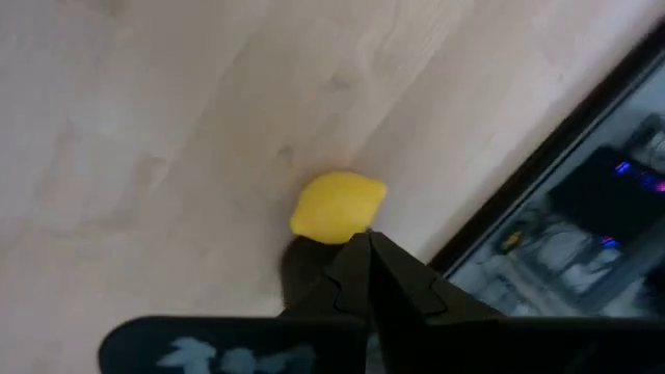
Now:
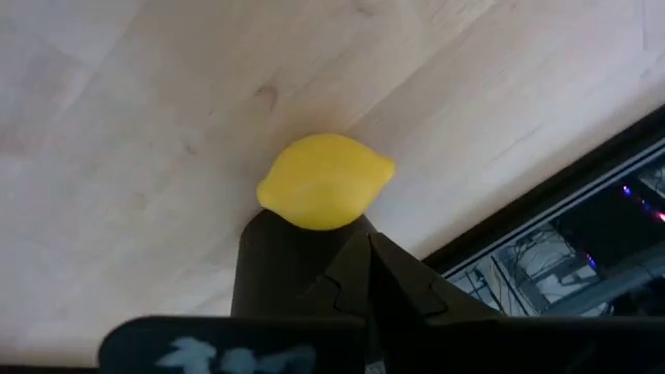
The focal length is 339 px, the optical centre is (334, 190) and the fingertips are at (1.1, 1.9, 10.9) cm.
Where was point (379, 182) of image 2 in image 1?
[377, 199]
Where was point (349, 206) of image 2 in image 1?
[357, 221]
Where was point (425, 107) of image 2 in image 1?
[399, 139]
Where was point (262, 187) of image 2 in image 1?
[293, 220]
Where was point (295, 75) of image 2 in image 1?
[303, 136]
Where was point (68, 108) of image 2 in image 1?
[153, 190]
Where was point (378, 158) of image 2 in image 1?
[372, 182]
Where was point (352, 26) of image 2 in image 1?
[335, 97]
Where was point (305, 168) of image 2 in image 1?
[324, 198]
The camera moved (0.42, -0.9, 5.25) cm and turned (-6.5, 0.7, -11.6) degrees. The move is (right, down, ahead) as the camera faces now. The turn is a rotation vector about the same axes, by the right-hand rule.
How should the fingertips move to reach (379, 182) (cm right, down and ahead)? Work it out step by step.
Same point in image 1: (377, 199)
Lens distortion: small
Corrected for the turn = (377, 199) rotated by (6.5, -0.7, 11.6) degrees = (374, 169)
Parallax in y = 169 - 182 = -13 px
Pixels from centre = 169 - 190 = -21 px
Depth = (focal length * move down - pixels from centre * move ahead) / parallax = (339 * (-0.9) - (-21) * 5.25) / (-13) = (-305.1 - (-110.25)) / (-13) = -194.85 / (-13) = 15.0 cm
Right of the camera = (x - centre x) * depth / focal length = (379 - 334) * 15.0 / 339 = 2.0 cm
Down from the camera = (y - centre y) * depth / focal length = (182 - 190) * 15.0 / 339 = -0.4 cm
From the fingertips = (right, down, depth) - fingertips = (2.0, -0.4, 15.0) - (1.1, 1.9, 10.9) = (0.9, -2.3, 4.1) cm
If I closed now, would that point be between the fingertips? no
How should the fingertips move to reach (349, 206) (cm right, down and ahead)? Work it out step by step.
Same point in image 1: (357, 221)
Lens distortion: small
Corrected for the turn = (357, 221) rotated by (6.5, -0.7, 11.6) degrees = (350, 186)
Parallax in y = 186 - 206 = -20 px
Pixels from centre = 186 - 190 = -4 px
Depth = (focal length * move down - pixels from centre * move ahead) / parallax = (339 * (-0.9) - (-4) * 5.25) / (-20) = (-305.1 - (-21)) / (-20) = -284.1 / (-20) = 14.2 cm
Right of the camera = (x - centre x) * depth / focal length = (349 - 334) * 14.2 / 339 = 0.6 cm
Down from the camera = (y - centre y) * depth / focal length = (206 - 190) * 14.2 / 339 = 0.7 cm
From the fingertips = (right, down, depth) - fingertips = (0.6, 0.7, 14.2) - (1.1, 1.9, 10.9) = (-0.5, -1.2, 3.3) cm
If I closed now, would that point be between the fingertips? no
